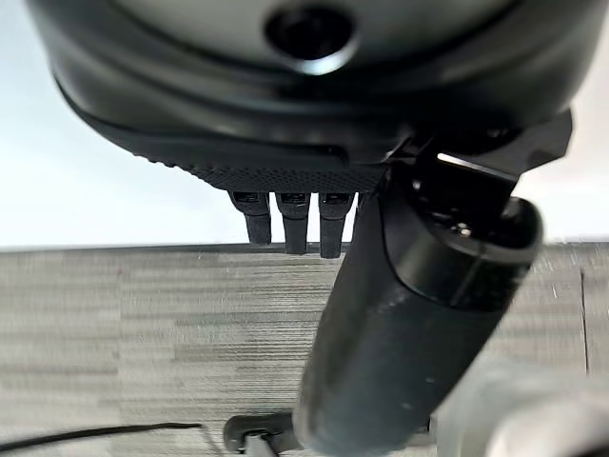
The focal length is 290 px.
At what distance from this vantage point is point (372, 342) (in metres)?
0.075

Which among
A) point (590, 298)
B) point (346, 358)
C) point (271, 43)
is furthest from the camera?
point (590, 298)

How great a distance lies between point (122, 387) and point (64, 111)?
561 mm

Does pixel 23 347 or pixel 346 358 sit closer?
pixel 346 358

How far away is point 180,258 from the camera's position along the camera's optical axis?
623mm

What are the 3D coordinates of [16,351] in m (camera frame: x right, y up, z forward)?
(-0.677, -0.252, 0.643)

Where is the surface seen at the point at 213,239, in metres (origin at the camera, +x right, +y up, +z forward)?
(-0.227, 0.000, 0.632)

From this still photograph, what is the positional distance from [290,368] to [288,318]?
3.91 inches

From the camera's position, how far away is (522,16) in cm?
4.4

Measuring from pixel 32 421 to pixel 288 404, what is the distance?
22.71 inches

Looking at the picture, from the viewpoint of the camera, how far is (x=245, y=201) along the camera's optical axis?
4.55 inches

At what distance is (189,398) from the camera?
60.1 centimetres

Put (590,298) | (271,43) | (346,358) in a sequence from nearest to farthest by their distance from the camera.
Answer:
1. (271,43)
2. (346,358)
3. (590,298)

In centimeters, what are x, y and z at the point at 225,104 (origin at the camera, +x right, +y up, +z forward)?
(-1.6, 2.3, 5.0)

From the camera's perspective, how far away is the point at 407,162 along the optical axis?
0.063 metres

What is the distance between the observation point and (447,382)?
3.11 inches

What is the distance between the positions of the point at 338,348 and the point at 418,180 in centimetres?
5.2

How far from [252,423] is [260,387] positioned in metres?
0.063

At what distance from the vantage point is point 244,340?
599 millimetres

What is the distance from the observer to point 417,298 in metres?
0.064

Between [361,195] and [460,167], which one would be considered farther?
[361,195]

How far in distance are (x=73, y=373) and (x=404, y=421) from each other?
804 millimetres

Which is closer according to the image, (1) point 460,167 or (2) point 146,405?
(1) point 460,167
